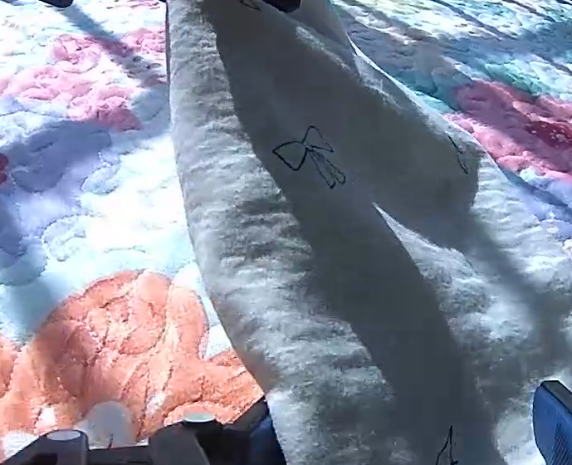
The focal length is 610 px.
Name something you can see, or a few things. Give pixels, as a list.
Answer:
- white fleecy garment (374, 261)

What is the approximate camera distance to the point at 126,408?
19.3 cm

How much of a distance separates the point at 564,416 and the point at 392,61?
380 mm

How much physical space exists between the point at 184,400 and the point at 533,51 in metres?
0.50

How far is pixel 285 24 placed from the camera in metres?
0.18

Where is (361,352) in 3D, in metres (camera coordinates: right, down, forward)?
(0.016, 0.026, 0.131)

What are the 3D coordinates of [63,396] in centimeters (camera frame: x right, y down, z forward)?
(-7.7, 5.3, 19.5)

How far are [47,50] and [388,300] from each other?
1.209 feet

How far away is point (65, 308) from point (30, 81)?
0.21 m

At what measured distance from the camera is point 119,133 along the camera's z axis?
0.33 m

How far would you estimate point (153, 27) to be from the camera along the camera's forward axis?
0.45 metres

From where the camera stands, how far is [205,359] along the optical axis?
0.21 metres

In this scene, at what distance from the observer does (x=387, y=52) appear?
0.46 meters

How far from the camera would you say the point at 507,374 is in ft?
0.47

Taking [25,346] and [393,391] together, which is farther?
[25,346]

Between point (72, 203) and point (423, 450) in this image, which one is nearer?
point (423, 450)

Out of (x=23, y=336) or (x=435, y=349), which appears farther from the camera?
(x=23, y=336)

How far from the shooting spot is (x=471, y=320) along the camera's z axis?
14.9cm
